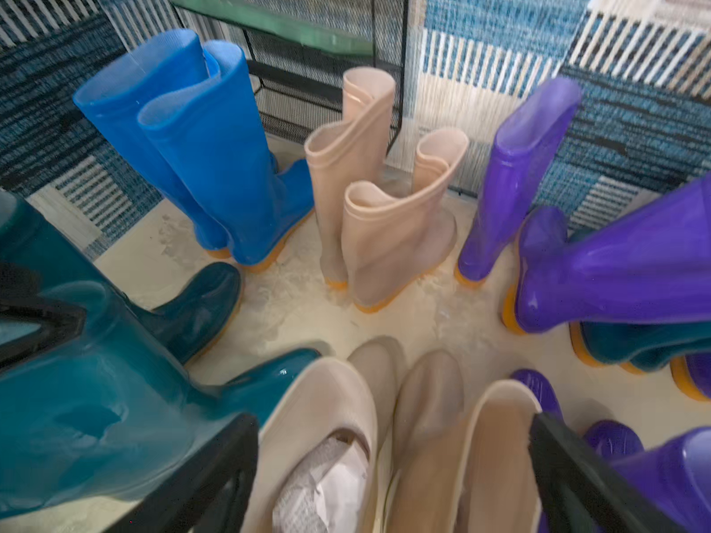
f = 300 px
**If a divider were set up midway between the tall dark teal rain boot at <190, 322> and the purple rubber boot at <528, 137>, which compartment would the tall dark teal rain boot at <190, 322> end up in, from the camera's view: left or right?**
Left

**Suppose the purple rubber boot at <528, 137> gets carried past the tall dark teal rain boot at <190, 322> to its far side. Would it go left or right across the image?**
Left

